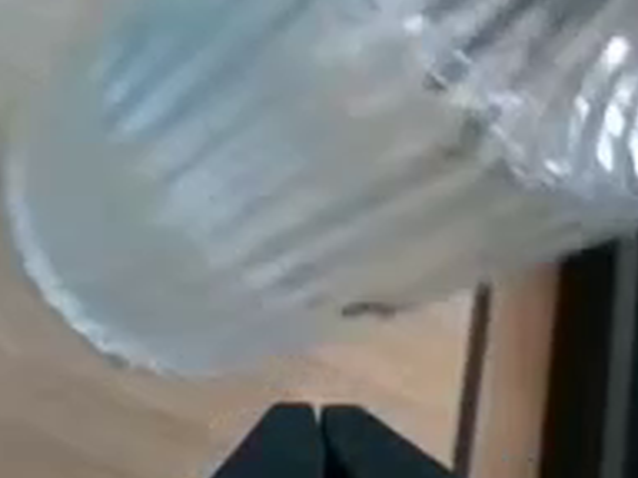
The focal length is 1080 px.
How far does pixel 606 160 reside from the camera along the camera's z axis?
106mm

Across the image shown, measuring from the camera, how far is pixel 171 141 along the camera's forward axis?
12.5cm

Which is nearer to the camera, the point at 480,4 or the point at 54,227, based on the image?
the point at 480,4

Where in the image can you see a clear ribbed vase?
(377,97)

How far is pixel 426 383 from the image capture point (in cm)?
19.6

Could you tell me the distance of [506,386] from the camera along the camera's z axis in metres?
0.261

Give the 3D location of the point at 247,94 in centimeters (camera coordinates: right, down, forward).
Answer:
(-0.8, -1.5, 11.3)

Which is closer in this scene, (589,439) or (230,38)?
(230,38)

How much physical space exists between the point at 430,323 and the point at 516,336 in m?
0.073

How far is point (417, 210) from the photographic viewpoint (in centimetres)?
11.0

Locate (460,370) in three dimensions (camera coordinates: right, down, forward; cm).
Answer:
(2.6, 2.4, 20.1)

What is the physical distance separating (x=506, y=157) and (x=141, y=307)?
65mm

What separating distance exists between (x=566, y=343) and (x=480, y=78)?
179mm

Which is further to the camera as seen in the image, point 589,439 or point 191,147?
point 589,439

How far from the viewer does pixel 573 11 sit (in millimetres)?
103

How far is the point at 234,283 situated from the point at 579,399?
0.484 ft

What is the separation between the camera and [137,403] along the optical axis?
165 mm

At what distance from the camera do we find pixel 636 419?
255 mm
